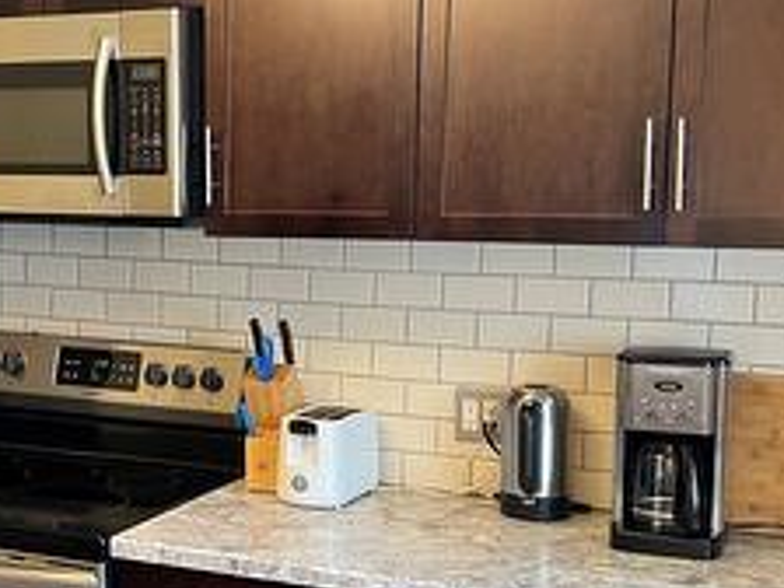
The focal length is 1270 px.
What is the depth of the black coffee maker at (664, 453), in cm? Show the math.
Opposite edges: (674, 347), (666, 555)
True size ≈ 35.1 cm
Size in the image = √((674 − 666)² + (555 − 347)²) = 208 px
Distance from the camera = focal length × true size ÷ size in the image = 1270 × 35.1 ÷ 208 = 214.3 cm
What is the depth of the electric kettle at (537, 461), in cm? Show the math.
Opposite edges: (530, 383), (535, 521)
True size ≈ 25.5 cm
Size in the image = √((535 − 530)² + (521 − 383)²) = 138 px
Distance from the camera = focal length × true size ÷ size in the image = 1270 × 25.5 ÷ 138 = 234.7 cm
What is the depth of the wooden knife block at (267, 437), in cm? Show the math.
Opposite edges: (274, 376), (274, 493)
True size ≈ 24.0 cm
Size in the image = 493 − 376 = 117 px
Distance from the camera = focal length × true size ÷ size in the image = 1270 × 24.0 ÷ 117 = 260.5 cm
